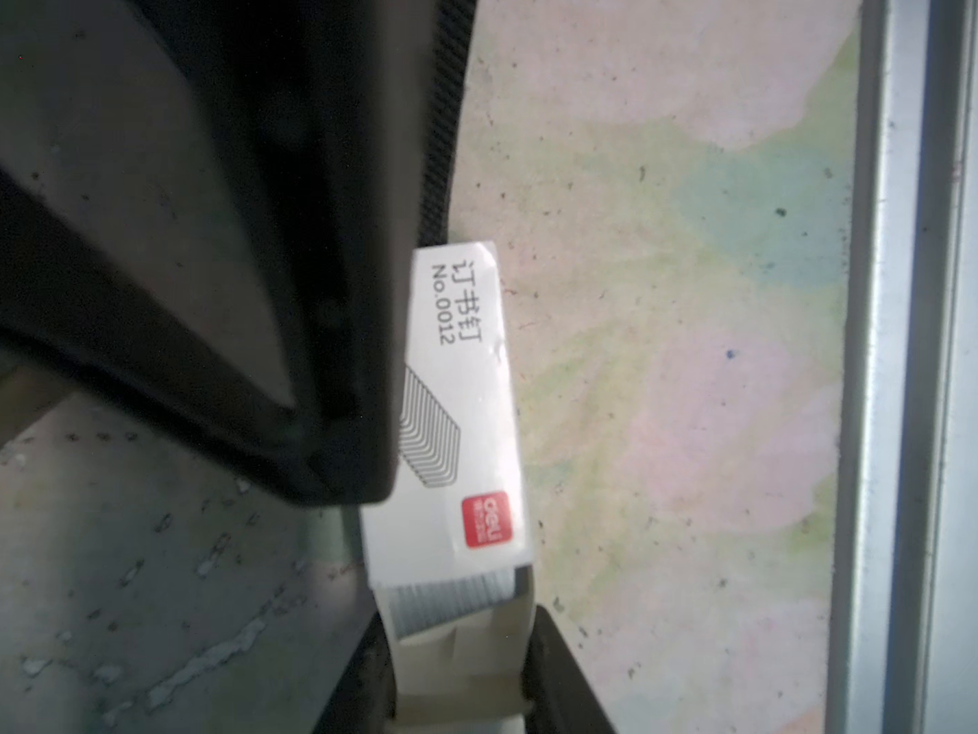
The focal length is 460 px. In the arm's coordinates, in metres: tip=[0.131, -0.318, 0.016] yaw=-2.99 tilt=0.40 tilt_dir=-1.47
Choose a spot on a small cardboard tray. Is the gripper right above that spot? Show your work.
Small cardboard tray: pixel (458, 673)
Spot straight below the gripper: (453, 627)
Offset right in the picture ≈ 0.000 m
Offset up in the picture ≈ -0.004 m
Picture right, in the arm's axes = (cos(yaw), sin(yaw)) = (cos(-2.99), sin(-2.99)) = (-0.989, -0.151)
Picture up, in the arm's axes = (-sin(yaw), cos(yaw)) = (0.151, -0.989)
Move = offset right × picture right + offset up × picture up = 0.000 × (-0.989, -0.151) + (-0.004) × (0.151, -0.989) = (-0.001, 0.004) m
New position = tip + move = (0.131, -0.318) + (-0.001, 0.004) = (0.130, -0.314) m
Length of the move = √((-0.001)² + 0.004²) = 0.004 m
Lined up (within 0.02 m)? 0.004 < 0.02, so yes
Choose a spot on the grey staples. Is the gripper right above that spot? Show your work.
Grey staples: pixel (451, 595)
Spot straight below the gripper: (453, 627)
Offset right in the picture ≈ -0.001 m
Offset up in the picture ≈ 0.011 m
Picture right, in the arm's axes = (cos(yaw), sin(yaw)) = (cos(-2.99), sin(-2.99)) = (-0.989, -0.151)
Picture up, in the arm's axes = (-sin(yaw), cos(yaw)) = (0.151, -0.989)
Move = offset right × picture right + offset up × picture up = -0.001 × (-0.989, -0.151) + 0.011 × (0.151, -0.989) = (0.003, -0.011) m
New position = tip + move = (0.131, -0.318) + (0.003, -0.011) = (0.134, -0.329) m
Length of the move = √(0.003² + (-0.011)²) = 0.011 m
Lined up (within 0.02 m)? 0.011 < 0.02, so yes
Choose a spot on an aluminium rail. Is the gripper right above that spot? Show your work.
Aluminium rail: pixel (957, 339)
Spot straight below the gripper: (453, 627)
Offset right in the picture ≈ 0.112 m
Offset up in the picture ≈ 0.054 m
Picture right, in the arm's axes = (cos(yaw), sin(yaw)) = (cos(-2.99), sin(-2.99)) = (-0.989, -0.151)
Picture up, in the arm's axes = (-sin(yaw), cos(yaw)) = (0.151, -0.989)
Move = offset right × picture right + offset up × picture up = 0.112 × (-0.989, -0.151) + 0.054 × (0.151, -0.989) = (-0.103, -0.070) m
New position = tip + move = (0.131, -0.318) + (-0.103, -0.070) = (0.028, -0.388) m
Length of the move = √((-0.103)² + (-0.070)²) = 0.125 m
Lined up (within 0.02 m)? 0.125 ≥ 0.02, so no
